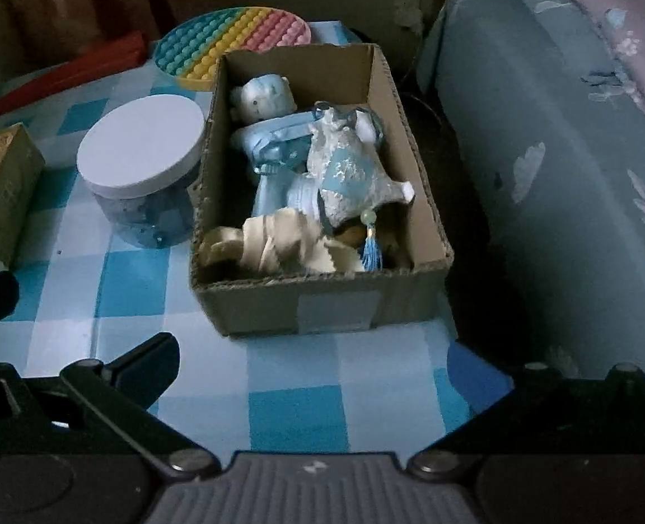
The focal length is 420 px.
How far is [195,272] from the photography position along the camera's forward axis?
0.202m

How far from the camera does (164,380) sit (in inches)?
4.89

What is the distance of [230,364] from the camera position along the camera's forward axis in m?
0.242

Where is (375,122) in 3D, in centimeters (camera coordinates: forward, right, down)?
(30.0, 4.0, -10.4)

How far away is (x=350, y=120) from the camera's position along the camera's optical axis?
29.8cm

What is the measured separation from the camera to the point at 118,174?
0.238 meters

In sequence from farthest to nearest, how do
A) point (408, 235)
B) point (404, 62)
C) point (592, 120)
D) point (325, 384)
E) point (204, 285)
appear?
point (404, 62) > point (592, 120) > point (408, 235) > point (325, 384) > point (204, 285)

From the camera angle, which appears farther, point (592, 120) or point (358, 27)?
point (358, 27)

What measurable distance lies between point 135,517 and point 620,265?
0.570m

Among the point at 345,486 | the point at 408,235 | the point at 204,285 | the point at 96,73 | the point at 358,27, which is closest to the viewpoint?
the point at 345,486

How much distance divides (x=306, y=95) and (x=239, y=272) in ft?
0.648

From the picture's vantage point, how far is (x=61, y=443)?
0.194ft

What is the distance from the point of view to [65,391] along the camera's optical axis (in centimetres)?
7.8

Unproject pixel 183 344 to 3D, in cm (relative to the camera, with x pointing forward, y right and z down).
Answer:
(24.8, -8.7, 5.2)

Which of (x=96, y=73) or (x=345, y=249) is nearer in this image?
(x=345, y=249)

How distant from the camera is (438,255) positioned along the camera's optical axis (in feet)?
0.697

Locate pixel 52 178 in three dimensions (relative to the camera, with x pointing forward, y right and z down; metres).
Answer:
(0.334, -0.258, -0.077)

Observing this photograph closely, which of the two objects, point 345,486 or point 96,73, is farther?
point 96,73

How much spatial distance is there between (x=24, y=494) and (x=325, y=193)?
8.79 inches

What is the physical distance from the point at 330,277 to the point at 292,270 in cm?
4.4

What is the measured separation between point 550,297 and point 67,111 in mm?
729

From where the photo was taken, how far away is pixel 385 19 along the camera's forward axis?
3.530 ft

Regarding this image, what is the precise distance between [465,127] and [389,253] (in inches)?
29.24
